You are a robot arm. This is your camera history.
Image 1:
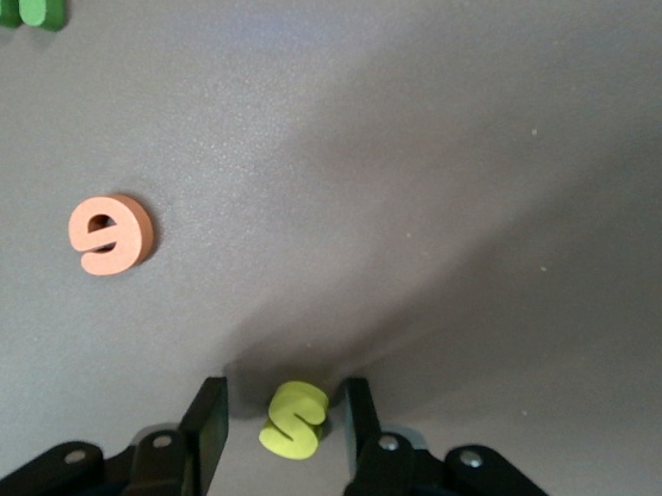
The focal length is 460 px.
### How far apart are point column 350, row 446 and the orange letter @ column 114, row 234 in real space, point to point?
Around 9.9 centimetres, point to point.

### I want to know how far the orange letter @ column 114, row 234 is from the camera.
14.7 centimetres, roughly.

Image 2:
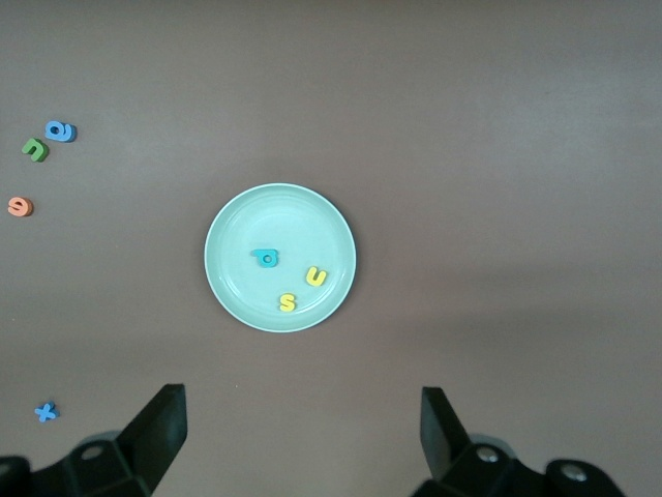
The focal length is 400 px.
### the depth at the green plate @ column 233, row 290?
Close to 54.9 centimetres.

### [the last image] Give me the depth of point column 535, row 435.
That's 59.5 centimetres.

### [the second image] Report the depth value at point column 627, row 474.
Looks like 60.5 centimetres.

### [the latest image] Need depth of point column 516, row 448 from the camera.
Estimated at 59.8 centimetres.

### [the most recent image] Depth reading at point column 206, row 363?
57.5 centimetres or so.

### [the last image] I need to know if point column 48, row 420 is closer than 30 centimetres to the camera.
nope

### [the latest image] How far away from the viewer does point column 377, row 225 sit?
Its depth is about 54.8 centimetres.

